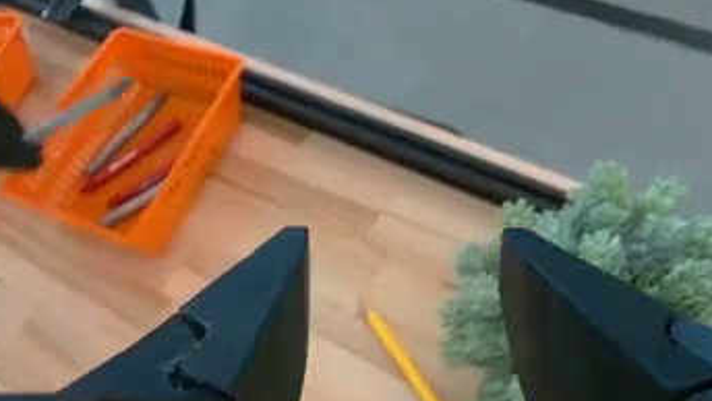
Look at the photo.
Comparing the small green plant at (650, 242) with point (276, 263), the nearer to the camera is point (276, 263).
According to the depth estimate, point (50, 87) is 0.547 metres from the camera.
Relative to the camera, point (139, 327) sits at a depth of 0.440 metres.
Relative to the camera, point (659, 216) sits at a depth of 0.301 metres.
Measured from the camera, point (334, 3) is 1.713 metres away.
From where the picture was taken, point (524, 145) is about 1.436 metres away.
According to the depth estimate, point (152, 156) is 0.501 metres from the camera.
